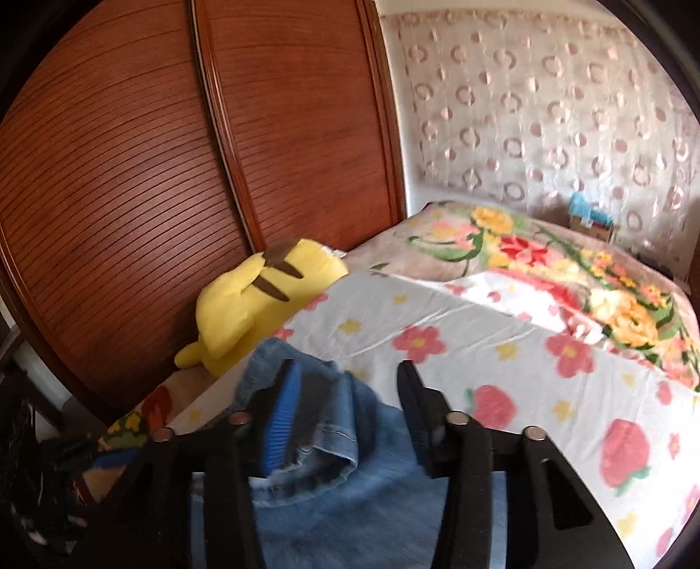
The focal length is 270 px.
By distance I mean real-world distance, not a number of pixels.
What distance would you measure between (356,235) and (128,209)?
77.9 centimetres

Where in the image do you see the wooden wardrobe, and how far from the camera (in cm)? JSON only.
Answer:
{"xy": [152, 153], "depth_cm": 43.3}

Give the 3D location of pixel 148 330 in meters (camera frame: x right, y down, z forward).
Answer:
(-0.504, 0.071, 0.565)

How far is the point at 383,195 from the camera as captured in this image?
1.054m

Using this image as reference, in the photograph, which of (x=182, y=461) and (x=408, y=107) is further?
(x=408, y=107)

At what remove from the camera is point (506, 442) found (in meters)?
0.067

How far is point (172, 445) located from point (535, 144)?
1916 mm

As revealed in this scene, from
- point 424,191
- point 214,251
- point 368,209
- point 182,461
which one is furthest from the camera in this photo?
point 424,191

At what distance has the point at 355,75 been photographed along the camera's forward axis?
72.2 cm

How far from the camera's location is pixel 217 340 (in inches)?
19.72

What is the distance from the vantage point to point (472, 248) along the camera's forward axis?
3.037 ft

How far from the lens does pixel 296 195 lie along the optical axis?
76.2 cm

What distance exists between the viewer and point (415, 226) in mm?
1086

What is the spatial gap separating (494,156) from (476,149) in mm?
131

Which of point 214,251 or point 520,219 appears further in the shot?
point 520,219

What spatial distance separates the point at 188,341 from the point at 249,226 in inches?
14.13

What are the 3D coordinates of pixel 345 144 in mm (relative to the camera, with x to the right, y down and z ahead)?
(0, -540, 823)

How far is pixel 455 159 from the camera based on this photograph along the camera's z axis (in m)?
1.605
